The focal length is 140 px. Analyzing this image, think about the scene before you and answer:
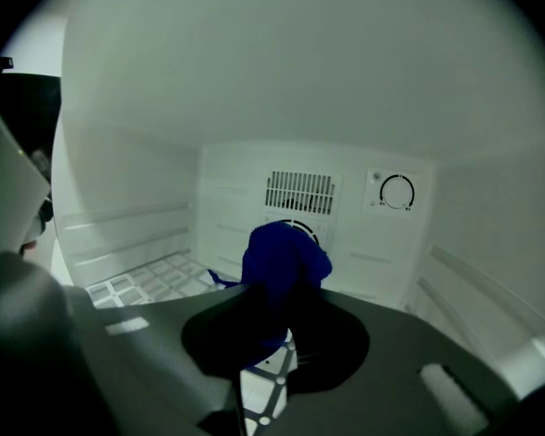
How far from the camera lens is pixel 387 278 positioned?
0.490 ft

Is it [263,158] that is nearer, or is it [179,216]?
[263,158]

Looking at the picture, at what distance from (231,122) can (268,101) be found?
60 mm

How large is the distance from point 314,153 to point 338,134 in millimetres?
37

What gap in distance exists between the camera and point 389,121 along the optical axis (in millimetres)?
73

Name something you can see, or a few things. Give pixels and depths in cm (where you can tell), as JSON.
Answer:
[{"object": "wire shelf", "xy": [147, 279]}, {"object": "dial", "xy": [397, 192], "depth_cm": 12.8}, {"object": "vent grille", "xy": [300, 192], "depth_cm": 17.0}]

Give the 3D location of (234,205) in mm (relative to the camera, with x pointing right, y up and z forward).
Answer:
(-56, 19, 206)

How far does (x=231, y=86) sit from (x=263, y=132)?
83mm

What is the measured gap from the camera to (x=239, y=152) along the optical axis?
18.7cm

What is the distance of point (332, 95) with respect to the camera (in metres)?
0.067

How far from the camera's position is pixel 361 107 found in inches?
2.76

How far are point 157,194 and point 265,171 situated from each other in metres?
0.153

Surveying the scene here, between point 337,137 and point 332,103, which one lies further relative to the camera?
point 337,137

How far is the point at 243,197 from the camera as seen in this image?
19.9 centimetres

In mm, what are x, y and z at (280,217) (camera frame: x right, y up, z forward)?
(10, 1, 183)

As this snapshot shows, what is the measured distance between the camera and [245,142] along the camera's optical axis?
17.9 cm

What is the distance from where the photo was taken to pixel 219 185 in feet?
0.683

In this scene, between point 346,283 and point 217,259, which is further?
point 217,259
